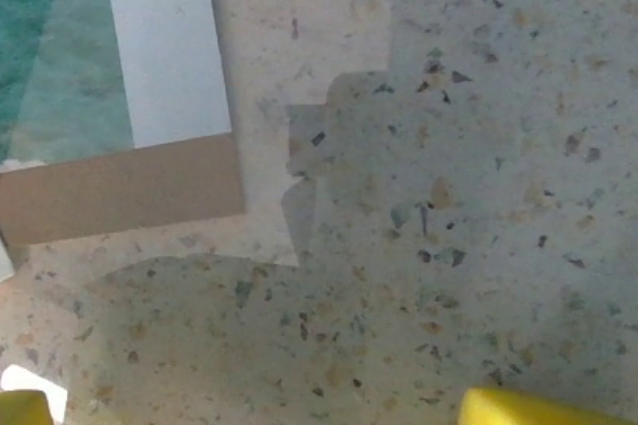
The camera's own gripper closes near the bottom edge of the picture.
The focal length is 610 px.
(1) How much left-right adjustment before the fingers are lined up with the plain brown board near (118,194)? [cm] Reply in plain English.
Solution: Compared with the fingertips, the plain brown board sits off to the side by 2 centimetres to the left.
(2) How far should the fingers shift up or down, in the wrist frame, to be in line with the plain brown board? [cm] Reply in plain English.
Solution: In the end effector frame, the vertical misalignment between the approach axis and the plain brown board is 3 centimetres up.
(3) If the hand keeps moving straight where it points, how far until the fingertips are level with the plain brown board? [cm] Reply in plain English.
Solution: The approach depth from the fingertips to the plain brown board is about 2 centimetres.
